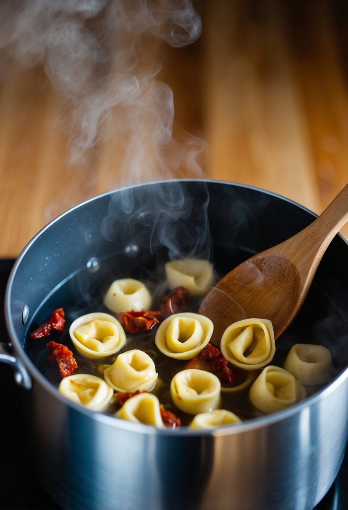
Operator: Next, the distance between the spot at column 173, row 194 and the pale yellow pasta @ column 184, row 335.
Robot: roughly 0.082 meters
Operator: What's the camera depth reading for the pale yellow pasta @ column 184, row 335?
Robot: roughly 0.424 meters
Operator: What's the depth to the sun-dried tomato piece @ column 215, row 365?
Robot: roughly 0.401 meters
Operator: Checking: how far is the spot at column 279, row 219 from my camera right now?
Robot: roughly 0.442 meters
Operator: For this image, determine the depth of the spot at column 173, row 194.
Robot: roughly 0.451 meters
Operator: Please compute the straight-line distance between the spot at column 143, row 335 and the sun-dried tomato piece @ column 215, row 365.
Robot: roughly 0.045 meters
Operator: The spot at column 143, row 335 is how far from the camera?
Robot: roughly 0.424 meters
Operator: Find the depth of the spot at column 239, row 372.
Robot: roughly 0.401 meters
